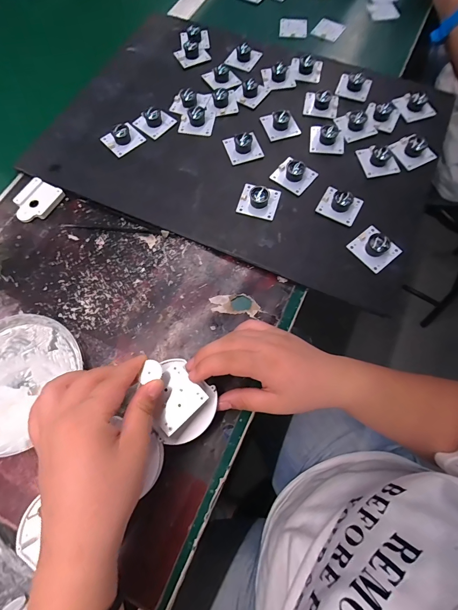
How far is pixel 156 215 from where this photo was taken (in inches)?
13.90

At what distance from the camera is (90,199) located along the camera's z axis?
1.194ft

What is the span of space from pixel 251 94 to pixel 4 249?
37.6cm

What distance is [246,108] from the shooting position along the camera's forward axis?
41.3 cm

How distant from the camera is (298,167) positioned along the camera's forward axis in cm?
35.6

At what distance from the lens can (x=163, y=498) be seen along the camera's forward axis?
26.5cm

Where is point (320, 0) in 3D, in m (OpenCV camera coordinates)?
(0.156, -0.520, 0.515)

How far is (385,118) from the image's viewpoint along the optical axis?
40.3 centimetres

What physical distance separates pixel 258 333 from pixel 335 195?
19.4cm

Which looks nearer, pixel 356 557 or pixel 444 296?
pixel 356 557

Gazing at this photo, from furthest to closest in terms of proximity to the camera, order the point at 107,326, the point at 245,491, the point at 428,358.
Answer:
the point at 428,358 → the point at 245,491 → the point at 107,326

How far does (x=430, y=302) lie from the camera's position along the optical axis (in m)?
0.975

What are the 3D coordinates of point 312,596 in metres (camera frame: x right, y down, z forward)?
(0.064, 0.226, 0.233)

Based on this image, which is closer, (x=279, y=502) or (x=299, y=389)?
(x=299, y=389)

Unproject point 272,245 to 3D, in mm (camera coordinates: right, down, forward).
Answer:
(48, -67, 337)

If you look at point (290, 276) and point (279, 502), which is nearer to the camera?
point (290, 276)

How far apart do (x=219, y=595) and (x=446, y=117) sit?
2.267 ft

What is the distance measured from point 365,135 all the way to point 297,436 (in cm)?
43.6

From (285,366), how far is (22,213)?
0.351m

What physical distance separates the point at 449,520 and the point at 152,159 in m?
0.451

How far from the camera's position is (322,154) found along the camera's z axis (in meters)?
0.384

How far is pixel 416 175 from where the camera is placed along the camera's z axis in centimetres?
37.7

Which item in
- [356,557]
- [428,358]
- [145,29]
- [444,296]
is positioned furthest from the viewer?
[428,358]
